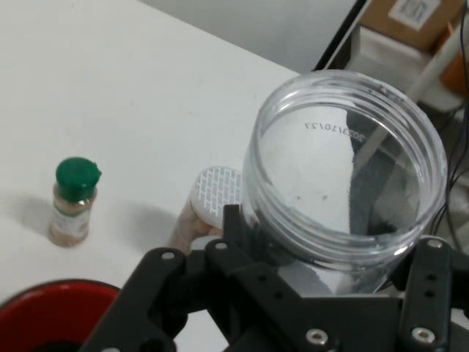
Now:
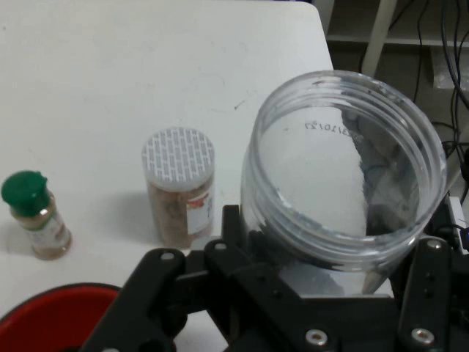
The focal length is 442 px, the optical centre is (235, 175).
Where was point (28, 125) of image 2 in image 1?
[71, 110]
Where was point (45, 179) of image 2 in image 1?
[100, 173]
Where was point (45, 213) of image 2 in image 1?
[82, 204]
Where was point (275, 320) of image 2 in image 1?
on the gripper
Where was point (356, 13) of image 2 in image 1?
hidden
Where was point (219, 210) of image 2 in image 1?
hidden
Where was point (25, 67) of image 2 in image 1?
[81, 55]
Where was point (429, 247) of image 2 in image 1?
on the gripper
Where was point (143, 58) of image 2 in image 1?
[190, 87]
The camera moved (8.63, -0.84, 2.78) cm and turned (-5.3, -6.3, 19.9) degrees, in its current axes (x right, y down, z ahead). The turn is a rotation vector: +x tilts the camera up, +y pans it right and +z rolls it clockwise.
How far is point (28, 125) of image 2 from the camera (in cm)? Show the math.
Match in image 1: (71, 110)
Lens distortion: small
With the camera's turn undone = (71, 110) rotated by (5.3, 6.3, -19.9) degrees = (103, 122)
Shift in x = 103 − 28 = 75 px
Pixels from centre = 103 − 235 = -132 px
Depth = (focal length × move right − pixels from centre × move ahead) / shift = (442 × 8.63 − (-132) × 2.78) / 75 = (3814.46 − (-366.96)) / 75 = 4181.42 / 75 = 55.8 cm
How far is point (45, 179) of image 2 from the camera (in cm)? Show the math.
Match in image 1: (100, 173)
Lens distortion: small
With the camera's turn undone = (100, 173) rotated by (5.3, 6.3, -19.9) degrees = (151, 170)
Shift in x = 151 − 45 = 106 px
Pixels from centre = 151 − 235 = -84 px
Depth = (focal length × move right − pixels from centre × move ahead) / shift = (442 × 8.63 − (-84) × 2.78) / 106 = (3814.46 − (-233.52)) / 106 = 4047.98 / 106 = 38.2 cm
